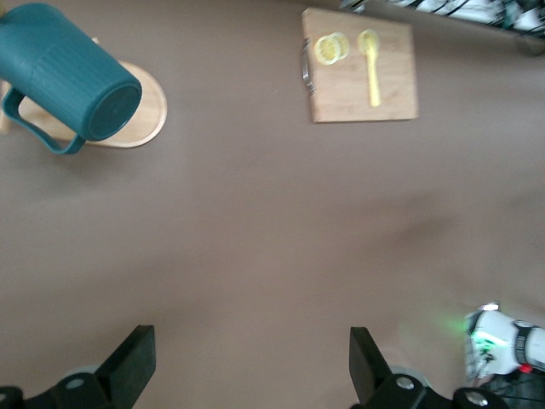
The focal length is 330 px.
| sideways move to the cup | Left by 18 centimetres |
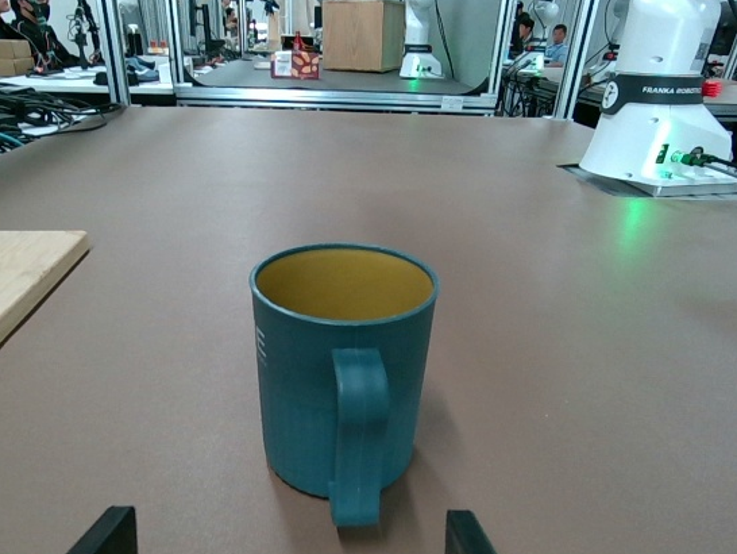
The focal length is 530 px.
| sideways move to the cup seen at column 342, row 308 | Right by 2 centimetres |
